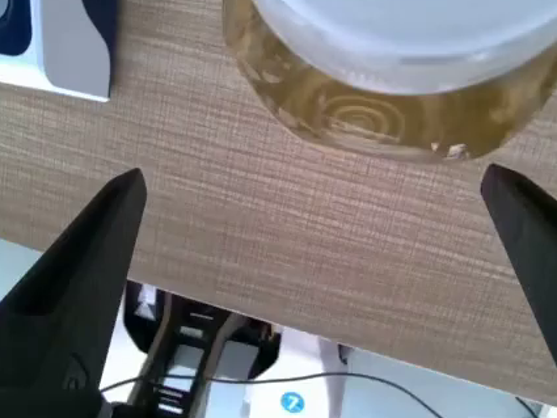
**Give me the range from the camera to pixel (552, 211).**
9.9 cm

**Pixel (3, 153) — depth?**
25.5 cm

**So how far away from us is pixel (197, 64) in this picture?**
21.9 cm

